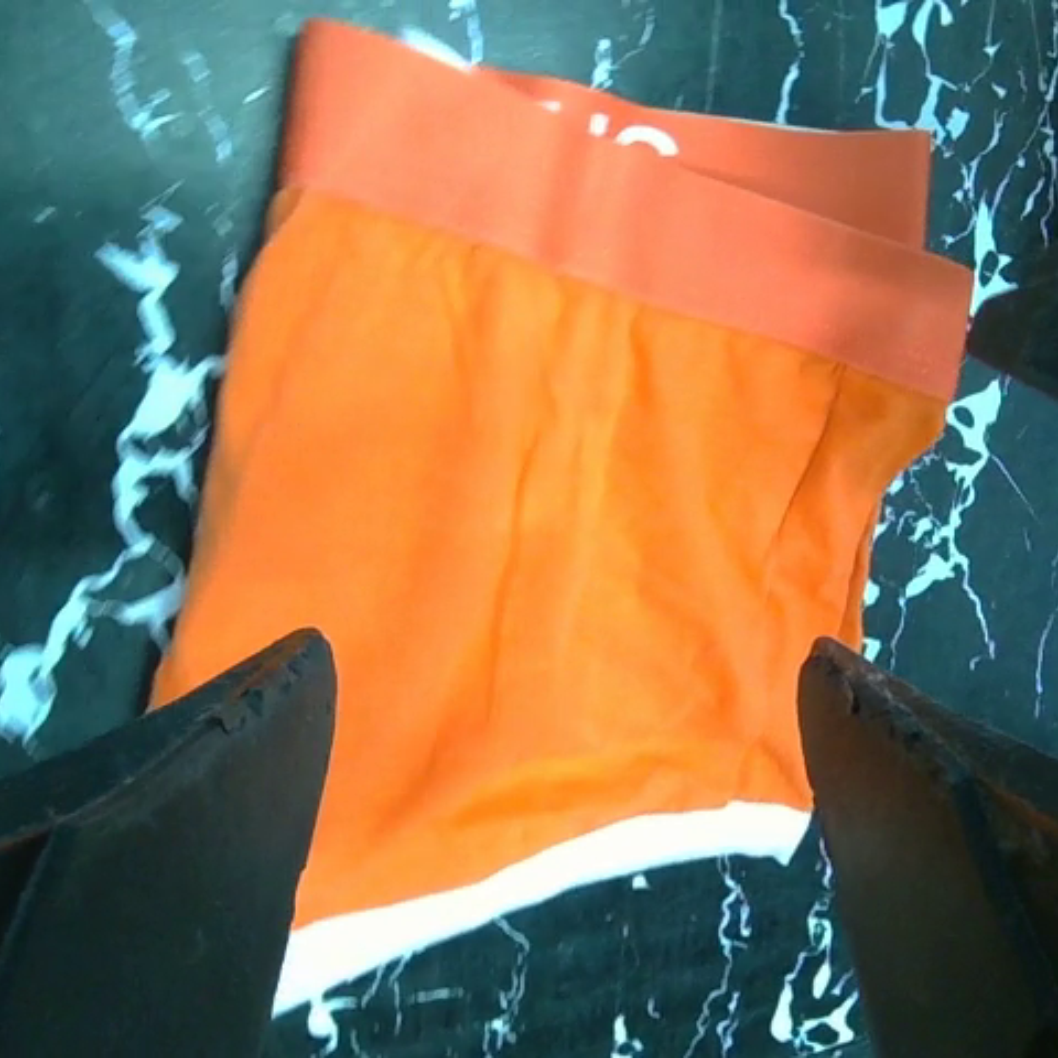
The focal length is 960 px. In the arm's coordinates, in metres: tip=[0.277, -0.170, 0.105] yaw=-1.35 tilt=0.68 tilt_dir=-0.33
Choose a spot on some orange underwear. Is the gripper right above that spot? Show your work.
Orange underwear: at (591, 364)
Going straight down, the gripper lands at: (436, 520)
Error right in the image ~ 0.037 m
Error up in the image ~ 0.034 m
Image right, in the arm's axes = (cos(yaw), sin(yaw)) = (cos(-1.35), sin(-1.35)) = (0.219, -0.976)
Image up, in the arm's axes = (-sin(yaw), cos(yaw)) = (0.976, 0.219)
Move = error right * image right + error up * image up = 0.037 * (0.219, -0.976) + 0.034 * (0.976, 0.219) = (0.041, -0.029) m
New position = tip + move = (0.277, -0.170) + (0.041, -0.029) = (0.318, -0.199) m
Distance to move = sqrt(0.041**2 + (-0.029)**2) = 0.050 m
Lined up (within 0.02 m)? 0.050 >= 0.02, so no
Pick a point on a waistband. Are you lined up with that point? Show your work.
Waistband: at (748, 221)
Going straight down, the gripper lands at: (436, 520)
Error right in the image ~ 0.074 m
Error up in the image ~ 0.065 m
Image right, in the arm's axes = (cos(yaw), sin(yaw)) = (cos(-1.35), sin(-1.35)) = (0.219, -0.976)
Image up, in the arm's axes = (-sin(yaw), cos(yaw)) = (0.976, 0.219)
Move = error right * image right + error up * image up = 0.074 * (0.219, -0.976) + 0.065 * (0.976, 0.219) = (0.080, -0.058) m
New position = tip + move = (0.277, -0.170) + (0.080, -0.058) = (0.357, -0.228) m
Distance to move = sqrt(0.080**2 + (-0.058)**2) = 0.099 m
Lined up (within 0.02 m)? 0.099 >= 0.02, so no
